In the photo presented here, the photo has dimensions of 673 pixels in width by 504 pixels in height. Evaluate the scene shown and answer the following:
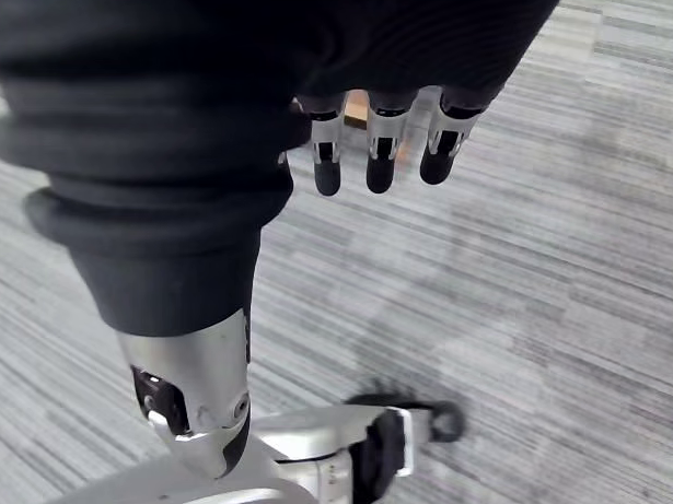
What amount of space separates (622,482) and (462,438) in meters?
0.23

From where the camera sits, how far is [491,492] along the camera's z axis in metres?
0.49

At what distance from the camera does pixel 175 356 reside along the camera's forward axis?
0.06 m

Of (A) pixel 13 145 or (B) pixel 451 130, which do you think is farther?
(B) pixel 451 130

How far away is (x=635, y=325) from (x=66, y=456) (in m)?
1.02

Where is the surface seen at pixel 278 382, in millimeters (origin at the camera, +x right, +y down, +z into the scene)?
(-103, 232, 580)

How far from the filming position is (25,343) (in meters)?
0.72

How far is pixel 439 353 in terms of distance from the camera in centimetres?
55.0

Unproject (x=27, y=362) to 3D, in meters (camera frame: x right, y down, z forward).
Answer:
(-0.674, 0.241, 0.696)

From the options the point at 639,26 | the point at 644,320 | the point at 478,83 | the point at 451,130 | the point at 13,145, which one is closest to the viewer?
the point at 13,145

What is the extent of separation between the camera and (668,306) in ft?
1.68

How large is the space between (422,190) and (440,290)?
0.20 metres

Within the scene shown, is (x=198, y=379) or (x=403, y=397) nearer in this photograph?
(x=198, y=379)

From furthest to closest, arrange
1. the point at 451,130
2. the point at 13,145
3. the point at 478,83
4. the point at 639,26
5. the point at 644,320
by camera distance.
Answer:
1. the point at 639,26
2. the point at 644,320
3. the point at 451,130
4. the point at 478,83
5. the point at 13,145

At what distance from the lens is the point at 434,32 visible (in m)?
0.07

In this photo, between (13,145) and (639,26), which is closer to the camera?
(13,145)

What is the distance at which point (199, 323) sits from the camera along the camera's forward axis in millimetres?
62

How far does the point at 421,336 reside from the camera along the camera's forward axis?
1.843ft

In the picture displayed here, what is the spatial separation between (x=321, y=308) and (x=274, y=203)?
1.840 ft

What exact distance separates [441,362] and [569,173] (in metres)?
0.41

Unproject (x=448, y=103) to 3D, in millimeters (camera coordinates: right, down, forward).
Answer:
(43, -58, 130)

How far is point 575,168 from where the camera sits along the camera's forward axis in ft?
1.99

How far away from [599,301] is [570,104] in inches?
15.25
